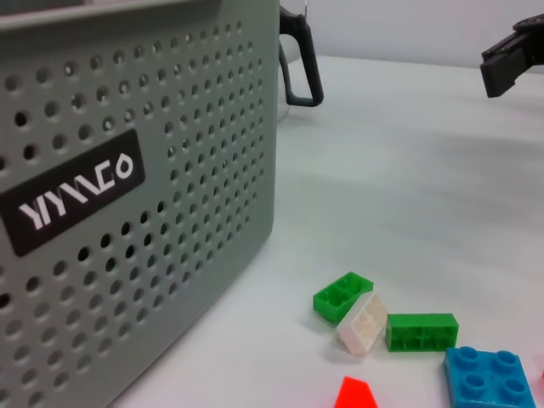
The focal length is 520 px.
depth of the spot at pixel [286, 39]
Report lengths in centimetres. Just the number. 85.8
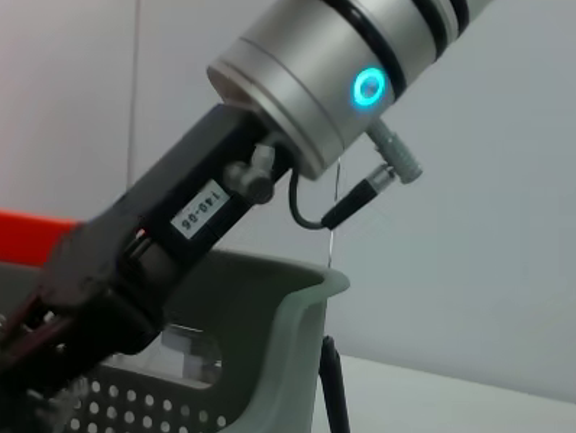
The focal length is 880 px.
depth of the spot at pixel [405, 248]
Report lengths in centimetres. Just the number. 96.0
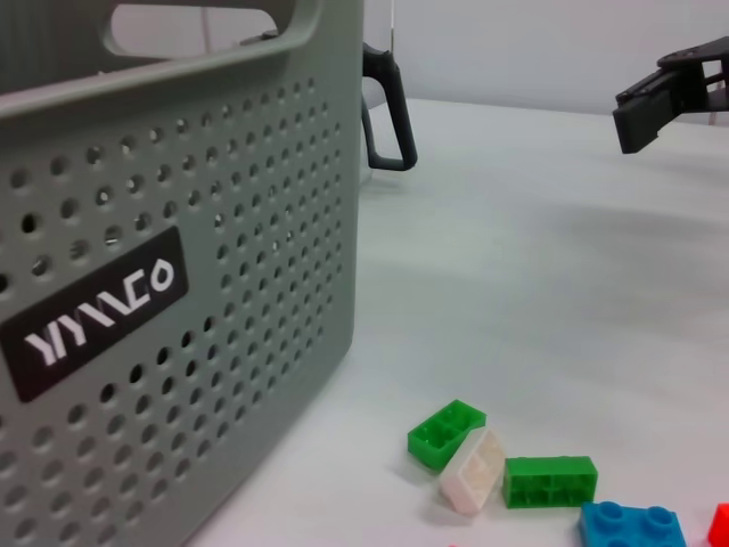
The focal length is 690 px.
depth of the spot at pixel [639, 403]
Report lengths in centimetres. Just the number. 31.1
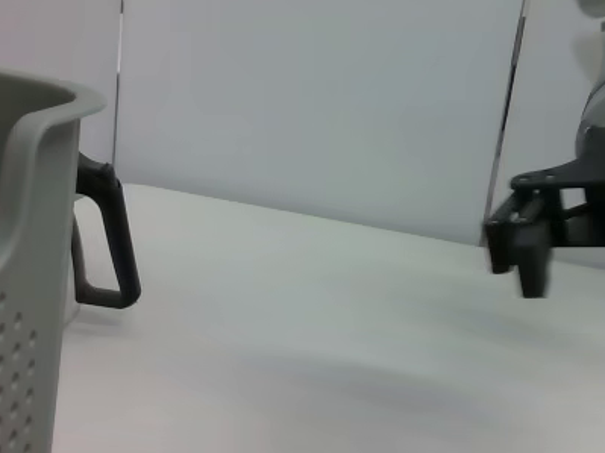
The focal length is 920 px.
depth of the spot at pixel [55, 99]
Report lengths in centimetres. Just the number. 33.5
